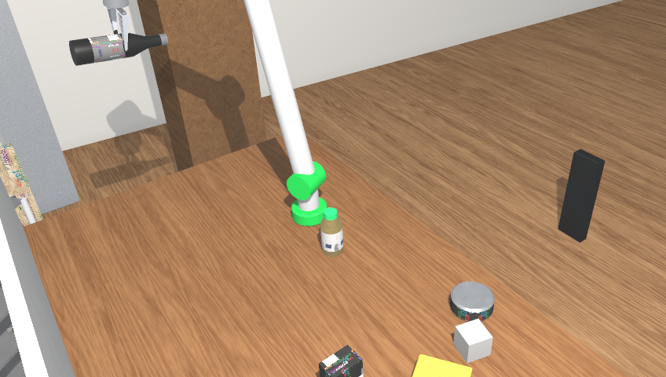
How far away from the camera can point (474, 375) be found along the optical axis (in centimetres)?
105.3

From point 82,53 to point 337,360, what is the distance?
3.092ft

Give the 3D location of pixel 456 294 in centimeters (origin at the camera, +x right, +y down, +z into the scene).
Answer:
(24.5, 21.1, 116.9)

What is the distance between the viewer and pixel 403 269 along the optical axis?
50.78 inches

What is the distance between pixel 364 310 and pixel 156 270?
1.585 ft

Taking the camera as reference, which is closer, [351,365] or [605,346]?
[351,365]

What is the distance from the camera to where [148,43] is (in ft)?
4.905

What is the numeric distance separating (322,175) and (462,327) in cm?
50.2

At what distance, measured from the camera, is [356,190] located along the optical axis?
1.546 meters

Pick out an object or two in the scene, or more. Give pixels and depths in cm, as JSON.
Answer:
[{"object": "can", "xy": [472, 301], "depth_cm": 115.3}, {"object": "bottle", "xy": [111, 47], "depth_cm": 143.4}, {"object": "block", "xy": [473, 340], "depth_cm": 105.5}]

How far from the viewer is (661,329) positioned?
2033mm

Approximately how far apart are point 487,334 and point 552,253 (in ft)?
4.760

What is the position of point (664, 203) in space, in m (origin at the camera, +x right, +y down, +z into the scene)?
(1.469, 0.064, 2.612)

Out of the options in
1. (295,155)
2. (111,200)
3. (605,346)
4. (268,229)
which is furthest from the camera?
(605,346)

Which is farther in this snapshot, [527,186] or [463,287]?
[527,186]

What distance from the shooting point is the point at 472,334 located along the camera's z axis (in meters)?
1.067

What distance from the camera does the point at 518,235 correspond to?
97.84 inches

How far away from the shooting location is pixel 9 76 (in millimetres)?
2446
